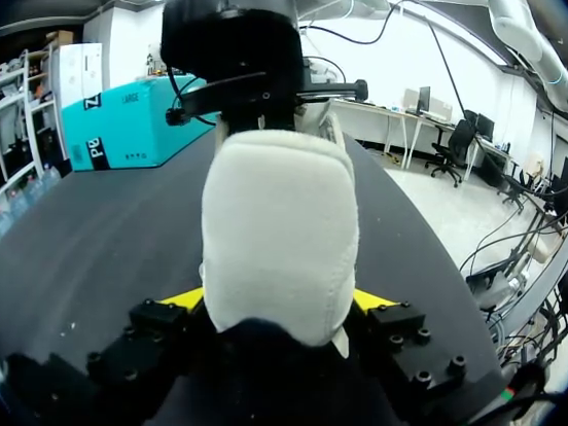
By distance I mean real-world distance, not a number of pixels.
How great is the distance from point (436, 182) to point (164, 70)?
4.195 meters

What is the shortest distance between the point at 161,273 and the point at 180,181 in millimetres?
171

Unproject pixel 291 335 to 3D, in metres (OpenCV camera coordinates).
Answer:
(0.003, 0.041, 0.065)

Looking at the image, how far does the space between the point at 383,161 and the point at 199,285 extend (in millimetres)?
3012

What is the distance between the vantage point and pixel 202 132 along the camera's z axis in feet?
1.637

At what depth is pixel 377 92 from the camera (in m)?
2.589

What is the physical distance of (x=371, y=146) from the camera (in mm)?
3137

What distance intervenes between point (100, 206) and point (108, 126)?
0.169 m

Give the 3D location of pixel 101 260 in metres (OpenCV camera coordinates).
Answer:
(-0.175, 0.046, 0.149)

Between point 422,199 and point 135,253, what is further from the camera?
point 422,199

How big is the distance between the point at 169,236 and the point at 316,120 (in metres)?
0.168

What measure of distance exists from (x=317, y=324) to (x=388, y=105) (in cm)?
330.6

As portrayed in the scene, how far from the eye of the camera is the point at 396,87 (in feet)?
8.240

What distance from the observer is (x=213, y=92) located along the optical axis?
121mm

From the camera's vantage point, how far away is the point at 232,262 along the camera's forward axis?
62 mm

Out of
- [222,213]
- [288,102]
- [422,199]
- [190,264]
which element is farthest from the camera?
[422,199]

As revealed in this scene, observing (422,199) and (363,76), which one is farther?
(363,76)

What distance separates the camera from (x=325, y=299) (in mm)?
63

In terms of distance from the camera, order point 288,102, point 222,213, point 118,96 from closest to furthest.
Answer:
point 222,213
point 288,102
point 118,96

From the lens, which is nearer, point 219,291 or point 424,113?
point 219,291

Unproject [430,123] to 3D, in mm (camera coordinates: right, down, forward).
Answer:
(2003, -1200, 2268)

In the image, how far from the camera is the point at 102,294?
12.1cm

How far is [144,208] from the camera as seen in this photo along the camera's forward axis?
0.738 feet
